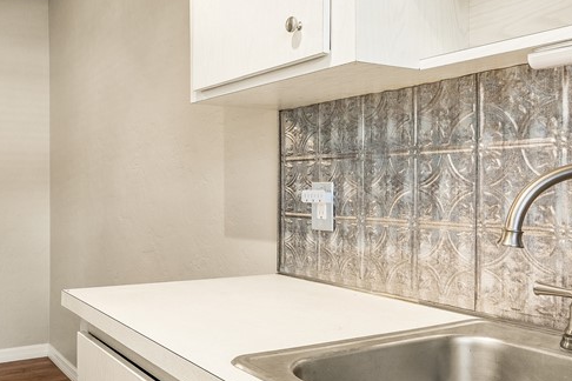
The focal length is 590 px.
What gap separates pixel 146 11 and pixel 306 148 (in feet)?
4.11

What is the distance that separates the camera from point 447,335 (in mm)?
1018

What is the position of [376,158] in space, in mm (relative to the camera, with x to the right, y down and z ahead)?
(196, -75, 1390)

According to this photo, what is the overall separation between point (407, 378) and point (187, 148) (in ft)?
4.48

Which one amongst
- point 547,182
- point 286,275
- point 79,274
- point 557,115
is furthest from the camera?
point 79,274

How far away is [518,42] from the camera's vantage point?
3.02 feet

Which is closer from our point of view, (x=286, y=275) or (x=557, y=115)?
(x=557, y=115)

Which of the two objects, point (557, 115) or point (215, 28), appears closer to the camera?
point (557, 115)

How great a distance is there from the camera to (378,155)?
4.54 feet

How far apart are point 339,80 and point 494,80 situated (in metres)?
0.28

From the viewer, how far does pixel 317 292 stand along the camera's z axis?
142cm

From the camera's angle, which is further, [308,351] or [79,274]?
[79,274]

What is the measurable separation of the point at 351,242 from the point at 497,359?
512 mm

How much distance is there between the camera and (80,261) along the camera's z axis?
3141mm

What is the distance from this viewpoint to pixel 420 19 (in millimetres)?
1138

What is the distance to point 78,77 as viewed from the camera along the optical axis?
322 cm

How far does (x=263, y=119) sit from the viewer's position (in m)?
1.76

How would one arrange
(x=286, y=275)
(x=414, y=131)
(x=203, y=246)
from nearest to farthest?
(x=414, y=131) → (x=286, y=275) → (x=203, y=246)

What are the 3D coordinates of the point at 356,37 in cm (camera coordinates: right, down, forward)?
(11, -26, 103)

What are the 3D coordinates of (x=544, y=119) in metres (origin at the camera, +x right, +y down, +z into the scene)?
(0.43, -0.12, 1.08)

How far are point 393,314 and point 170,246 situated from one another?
125 centimetres

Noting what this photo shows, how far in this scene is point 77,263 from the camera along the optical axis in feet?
10.5

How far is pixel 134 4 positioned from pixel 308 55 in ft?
5.61
